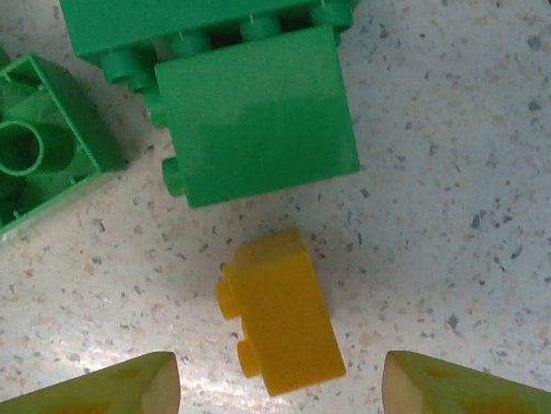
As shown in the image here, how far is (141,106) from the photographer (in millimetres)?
121

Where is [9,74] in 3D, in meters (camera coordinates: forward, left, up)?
(0.097, 0.061, 0.030)

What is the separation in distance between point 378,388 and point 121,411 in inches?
3.59

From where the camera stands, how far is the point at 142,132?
4.79 inches

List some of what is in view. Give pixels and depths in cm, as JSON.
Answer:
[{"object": "small yellow lego", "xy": [284, 315], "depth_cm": 9.6}]

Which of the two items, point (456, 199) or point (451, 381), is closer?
point (451, 381)

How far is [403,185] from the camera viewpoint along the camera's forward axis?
0.409 ft

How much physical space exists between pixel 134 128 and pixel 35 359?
7.7cm

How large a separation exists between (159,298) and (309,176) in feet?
0.211

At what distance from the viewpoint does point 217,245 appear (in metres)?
0.126

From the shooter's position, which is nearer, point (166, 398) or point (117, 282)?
point (166, 398)

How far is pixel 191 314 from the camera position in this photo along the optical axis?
0.128m

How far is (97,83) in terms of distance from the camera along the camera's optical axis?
0.393 feet

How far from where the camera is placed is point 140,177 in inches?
4.85

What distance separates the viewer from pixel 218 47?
103 mm

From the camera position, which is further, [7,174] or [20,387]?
[20,387]

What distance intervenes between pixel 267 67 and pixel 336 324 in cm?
7.9

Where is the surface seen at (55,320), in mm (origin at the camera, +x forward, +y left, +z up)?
(128, 67, -34)
